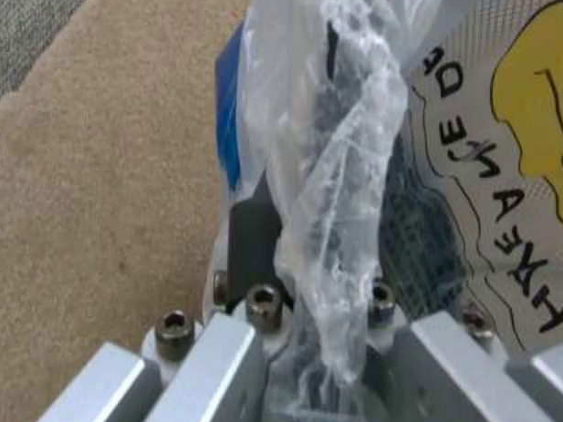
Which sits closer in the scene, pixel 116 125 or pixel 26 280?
pixel 26 280

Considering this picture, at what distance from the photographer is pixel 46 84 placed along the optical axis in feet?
1.295

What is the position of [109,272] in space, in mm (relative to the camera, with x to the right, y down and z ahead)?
(-150, 40, 376)

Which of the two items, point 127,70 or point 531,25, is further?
point 127,70

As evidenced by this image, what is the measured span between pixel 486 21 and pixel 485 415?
16.5cm

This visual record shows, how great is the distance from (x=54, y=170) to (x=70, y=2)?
0.446ft

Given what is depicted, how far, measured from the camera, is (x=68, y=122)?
394 mm

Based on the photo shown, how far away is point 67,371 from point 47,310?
0.041 metres

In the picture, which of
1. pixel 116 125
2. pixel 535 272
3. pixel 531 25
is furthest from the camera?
pixel 116 125

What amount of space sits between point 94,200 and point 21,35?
144 mm

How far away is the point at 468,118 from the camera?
0.766 ft

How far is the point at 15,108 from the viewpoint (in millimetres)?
382

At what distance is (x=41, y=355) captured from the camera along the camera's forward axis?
344 mm

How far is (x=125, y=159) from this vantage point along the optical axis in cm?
40.3

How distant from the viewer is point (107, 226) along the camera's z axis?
38.4 cm

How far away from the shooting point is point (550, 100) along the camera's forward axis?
8.04 inches

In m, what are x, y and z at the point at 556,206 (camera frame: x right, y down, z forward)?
(0.130, -0.002, 0.221)

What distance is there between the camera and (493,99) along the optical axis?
0.725ft

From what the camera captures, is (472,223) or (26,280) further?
(26,280)

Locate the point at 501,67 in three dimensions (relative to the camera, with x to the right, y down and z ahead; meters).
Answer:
(0.101, -0.050, 0.211)

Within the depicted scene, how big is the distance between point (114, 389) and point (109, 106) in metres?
0.372

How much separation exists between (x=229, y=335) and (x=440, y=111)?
18.8 centimetres

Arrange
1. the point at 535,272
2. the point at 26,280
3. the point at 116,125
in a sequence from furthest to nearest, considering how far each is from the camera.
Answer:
1. the point at 116,125
2. the point at 26,280
3. the point at 535,272
